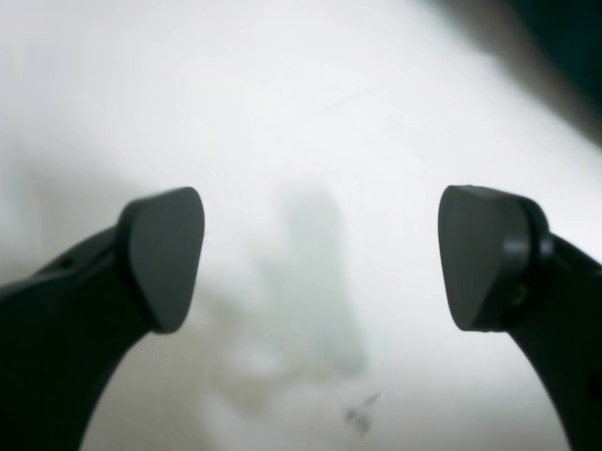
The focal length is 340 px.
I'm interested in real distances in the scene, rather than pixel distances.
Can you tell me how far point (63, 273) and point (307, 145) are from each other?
0.16 metres

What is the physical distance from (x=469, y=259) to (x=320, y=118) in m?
0.15

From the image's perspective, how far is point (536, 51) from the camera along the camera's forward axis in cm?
20.7

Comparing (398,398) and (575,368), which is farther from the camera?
(398,398)

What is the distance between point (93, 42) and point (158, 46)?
43 mm

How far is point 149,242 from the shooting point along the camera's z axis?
81 mm

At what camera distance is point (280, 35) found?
0.22 metres

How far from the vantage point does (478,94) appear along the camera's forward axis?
20.5 centimetres

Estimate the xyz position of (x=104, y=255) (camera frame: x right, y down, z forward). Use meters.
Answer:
(-0.041, 0.006, 0.075)

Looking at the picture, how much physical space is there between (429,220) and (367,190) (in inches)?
1.56

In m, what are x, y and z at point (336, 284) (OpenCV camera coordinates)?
(0.020, 0.033, 0.188)

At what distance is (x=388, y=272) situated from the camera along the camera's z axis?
0.19 meters

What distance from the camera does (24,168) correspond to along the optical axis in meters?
0.22

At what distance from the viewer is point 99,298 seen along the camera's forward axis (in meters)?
0.07

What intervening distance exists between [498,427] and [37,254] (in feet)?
0.88

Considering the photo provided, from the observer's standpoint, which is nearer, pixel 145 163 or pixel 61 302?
pixel 61 302

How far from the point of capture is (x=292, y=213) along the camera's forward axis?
0.20 meters

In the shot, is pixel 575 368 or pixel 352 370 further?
pixel 352 370

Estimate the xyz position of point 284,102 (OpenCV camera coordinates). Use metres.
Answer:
(-0.010, -0.077, 0.214)

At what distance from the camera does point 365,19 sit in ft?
0.73

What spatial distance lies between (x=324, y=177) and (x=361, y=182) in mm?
22
